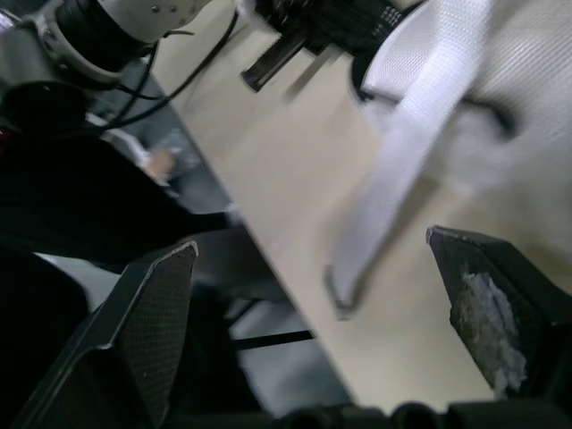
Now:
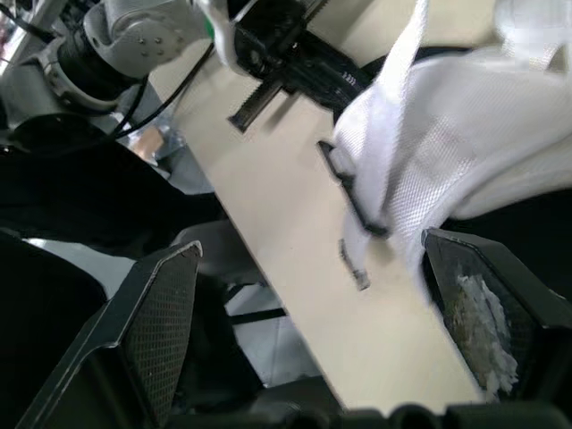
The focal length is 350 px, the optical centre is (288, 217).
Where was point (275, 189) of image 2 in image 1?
[297, 165]
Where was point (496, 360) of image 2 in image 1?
on the gripper
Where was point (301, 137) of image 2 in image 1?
[325, 105]
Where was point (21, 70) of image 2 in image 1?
[13, 36]
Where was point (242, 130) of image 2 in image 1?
[256, 89]
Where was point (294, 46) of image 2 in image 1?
out of view
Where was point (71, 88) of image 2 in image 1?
[68, 52]
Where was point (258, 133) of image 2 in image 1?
[277, 104]
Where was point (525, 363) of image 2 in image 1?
on the gripper
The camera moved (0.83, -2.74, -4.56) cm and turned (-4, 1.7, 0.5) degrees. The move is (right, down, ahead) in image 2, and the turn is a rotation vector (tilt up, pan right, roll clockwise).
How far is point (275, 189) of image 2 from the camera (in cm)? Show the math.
Match in image 1: (297, 165)
Lens distortion: small
Without the rotation = (297, 165) rotated by (4, -1.7, -0.5) degrees = (286, 140)
Parallax in y = 140 - 189 = -49 px
Pixels from centre = 140 - 217 = -77 px
Depth = (focal length * move down - pixels from centre * move ahead) / parallax = (350 * (-2.74) - (-77) * (-4.56)) / (-49) = (-959 - 351.12) / (-49) = -1310.12 / (-49) = 26.7 cm
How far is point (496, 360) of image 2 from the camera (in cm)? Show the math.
Match in image 1: it moves with the camera, so can't triangulate
Depth by eye ≈ 7.0 cm
